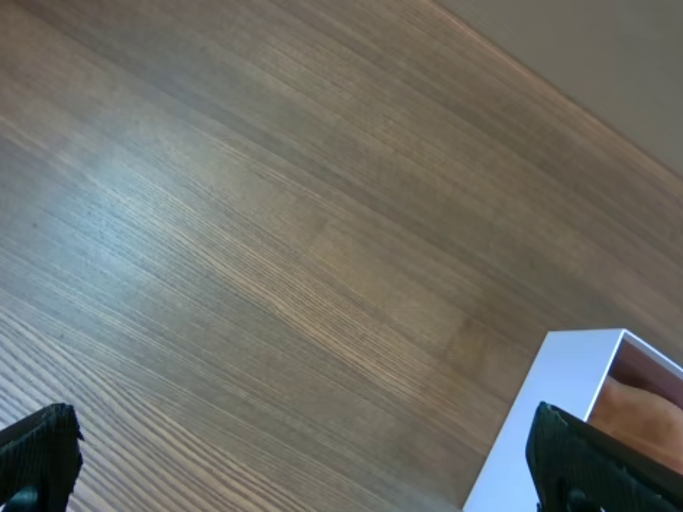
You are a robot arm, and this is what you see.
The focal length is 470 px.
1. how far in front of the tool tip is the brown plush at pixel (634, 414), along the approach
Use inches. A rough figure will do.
Approximately 9 in.
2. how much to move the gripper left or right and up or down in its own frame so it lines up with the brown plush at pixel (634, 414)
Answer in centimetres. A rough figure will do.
Right: 27 cm, down: 21 cm.
